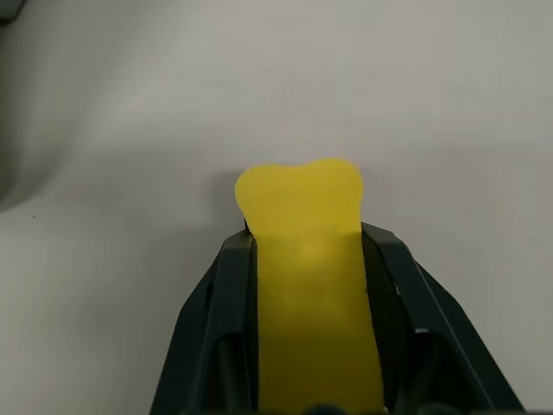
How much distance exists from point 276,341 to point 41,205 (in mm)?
84

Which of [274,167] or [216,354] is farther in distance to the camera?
[274,167]

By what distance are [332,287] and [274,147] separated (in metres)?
0.06

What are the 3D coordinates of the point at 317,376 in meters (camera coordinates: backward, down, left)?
(-0.075, 0.037, -0.010)

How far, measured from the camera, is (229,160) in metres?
0.12

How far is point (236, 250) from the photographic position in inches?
3.14

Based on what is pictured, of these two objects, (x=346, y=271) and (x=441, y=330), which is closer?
(x=441, y=330)

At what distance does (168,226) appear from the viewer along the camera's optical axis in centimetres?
10.6

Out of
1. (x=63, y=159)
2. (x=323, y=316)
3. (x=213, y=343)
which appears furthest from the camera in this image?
(x=63, y=159)

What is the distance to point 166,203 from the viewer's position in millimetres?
109

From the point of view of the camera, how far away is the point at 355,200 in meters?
0.09

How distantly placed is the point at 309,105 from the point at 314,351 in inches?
3.44

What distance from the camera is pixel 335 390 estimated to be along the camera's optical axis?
0.239 feet

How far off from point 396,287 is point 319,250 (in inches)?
0.98

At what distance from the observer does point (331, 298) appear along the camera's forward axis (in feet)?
0.27

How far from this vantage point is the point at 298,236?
0.292ft

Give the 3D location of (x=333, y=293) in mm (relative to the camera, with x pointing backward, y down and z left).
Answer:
(-83, 21, -15)

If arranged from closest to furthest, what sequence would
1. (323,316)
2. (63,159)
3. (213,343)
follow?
(213,343)
(323,316)
(63,159)

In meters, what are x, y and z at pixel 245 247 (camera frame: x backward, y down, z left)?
(-0.081, 0.010, 0.006)

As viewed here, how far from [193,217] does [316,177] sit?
4.1 centimetres

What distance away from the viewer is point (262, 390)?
74 millimetres

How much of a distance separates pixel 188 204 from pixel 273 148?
0.116ft
